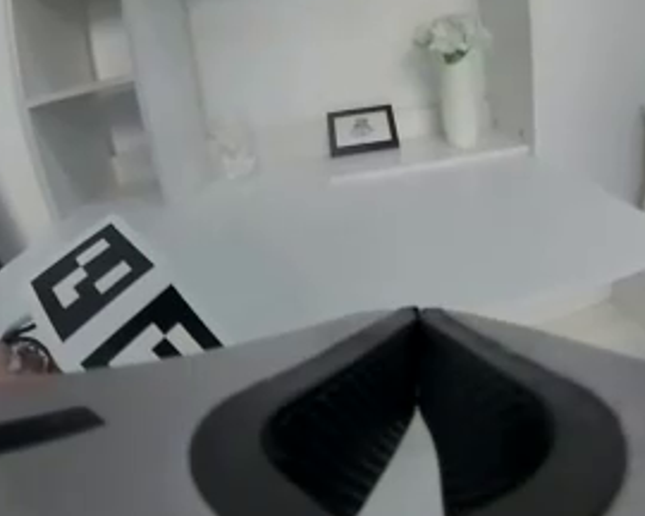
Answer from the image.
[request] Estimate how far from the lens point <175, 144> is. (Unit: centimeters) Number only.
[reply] 68.6
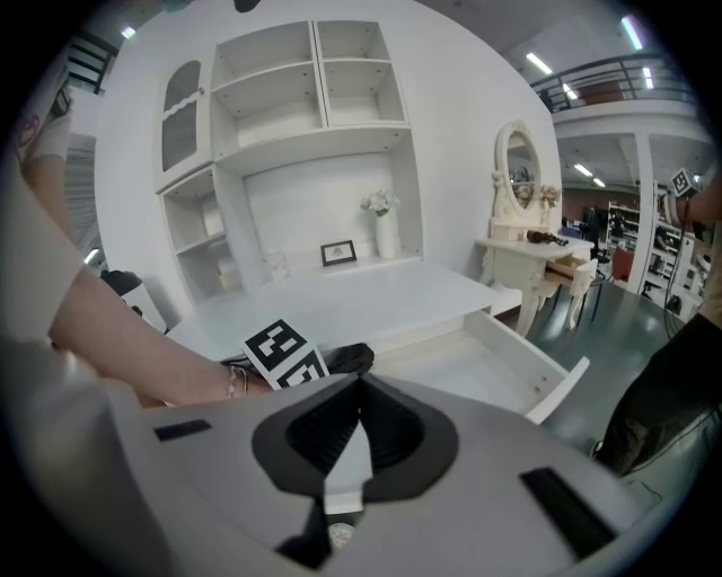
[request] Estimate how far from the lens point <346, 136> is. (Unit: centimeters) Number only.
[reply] 48.3
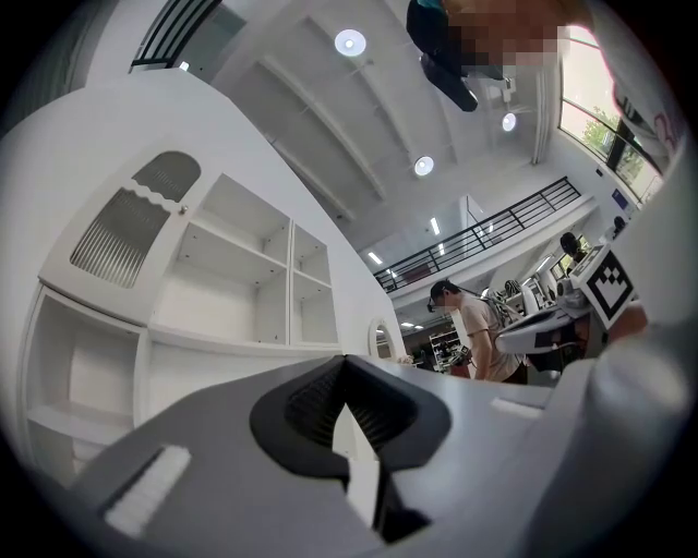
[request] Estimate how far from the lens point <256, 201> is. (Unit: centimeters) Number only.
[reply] 69.0
